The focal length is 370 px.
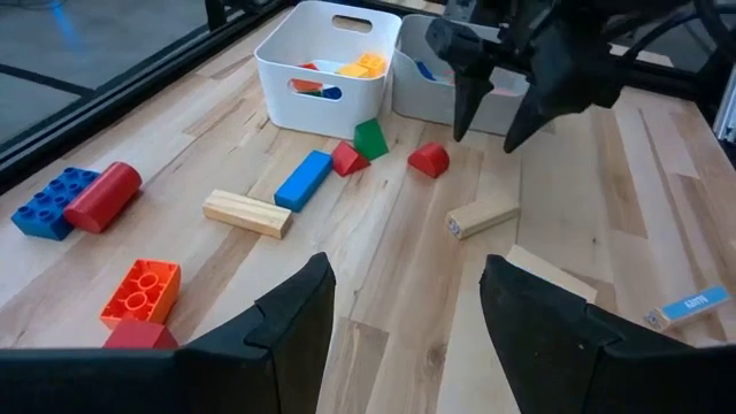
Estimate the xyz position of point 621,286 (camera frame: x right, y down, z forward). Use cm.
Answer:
(22.3, 6.8, 33.0)

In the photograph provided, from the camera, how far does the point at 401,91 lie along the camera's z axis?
0.456m

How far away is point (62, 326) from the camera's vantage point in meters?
0.257

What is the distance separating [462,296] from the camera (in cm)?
30.6

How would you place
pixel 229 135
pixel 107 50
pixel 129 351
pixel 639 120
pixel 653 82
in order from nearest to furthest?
pixel 129 351
pixel 229 135
pixel 639 120
pixel 653 82
pixel 107 50

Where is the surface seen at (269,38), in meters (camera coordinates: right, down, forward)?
(-0.115, -0.193, 0.416)

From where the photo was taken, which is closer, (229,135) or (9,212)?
(9,212)

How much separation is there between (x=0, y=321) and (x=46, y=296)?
0.027 meters

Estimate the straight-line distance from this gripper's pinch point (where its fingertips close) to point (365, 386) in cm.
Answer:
17.3

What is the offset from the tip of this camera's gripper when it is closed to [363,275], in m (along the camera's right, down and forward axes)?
(-0.017, 0.035, 0.201)

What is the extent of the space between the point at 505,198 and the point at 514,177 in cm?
5.6

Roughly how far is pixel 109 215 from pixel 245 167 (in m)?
0.127

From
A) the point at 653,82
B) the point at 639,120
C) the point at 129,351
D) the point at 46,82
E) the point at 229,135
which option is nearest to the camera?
the point at 129,351

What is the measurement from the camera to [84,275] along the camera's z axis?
28.4 cm

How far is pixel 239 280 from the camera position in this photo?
295mm

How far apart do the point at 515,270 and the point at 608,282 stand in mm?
302

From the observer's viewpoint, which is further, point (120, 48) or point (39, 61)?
point (120, 48)

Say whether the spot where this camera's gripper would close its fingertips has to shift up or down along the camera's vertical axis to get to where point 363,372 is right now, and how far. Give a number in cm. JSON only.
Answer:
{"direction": "down", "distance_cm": 9.2}

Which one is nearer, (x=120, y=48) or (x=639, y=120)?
(x=639, y=120)

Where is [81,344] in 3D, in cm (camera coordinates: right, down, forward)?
(-19.7, 9.1, 24.9)

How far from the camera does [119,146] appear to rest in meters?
0.389

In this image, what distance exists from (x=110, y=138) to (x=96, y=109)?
0.037 m

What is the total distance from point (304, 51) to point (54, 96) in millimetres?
2145

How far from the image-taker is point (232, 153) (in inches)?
15.69

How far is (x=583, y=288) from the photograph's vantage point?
0.999 ft

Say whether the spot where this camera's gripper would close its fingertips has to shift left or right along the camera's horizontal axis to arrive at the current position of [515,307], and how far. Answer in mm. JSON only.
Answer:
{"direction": "right", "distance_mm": 22}

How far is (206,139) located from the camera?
411 mm
